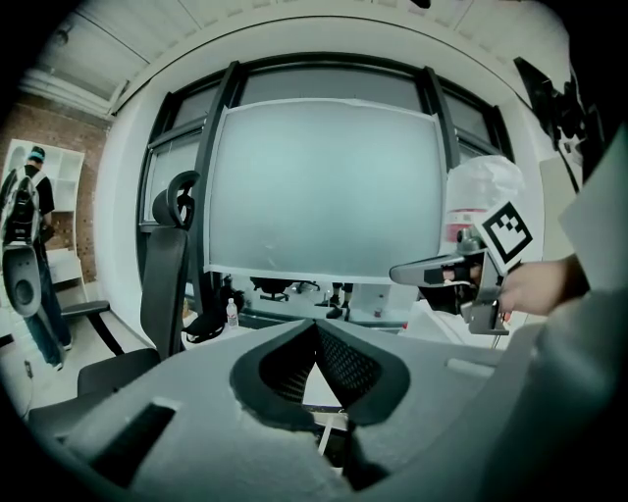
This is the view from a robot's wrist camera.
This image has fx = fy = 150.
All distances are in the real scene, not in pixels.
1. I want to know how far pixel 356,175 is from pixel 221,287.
123.2 centimetres
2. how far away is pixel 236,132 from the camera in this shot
84.5 centimetres
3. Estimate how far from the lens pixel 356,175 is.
82.9 centimetres
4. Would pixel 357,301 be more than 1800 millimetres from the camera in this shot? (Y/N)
N
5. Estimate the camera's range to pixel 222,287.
100.0 centimetres
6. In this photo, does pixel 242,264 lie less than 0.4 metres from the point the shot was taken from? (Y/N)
N
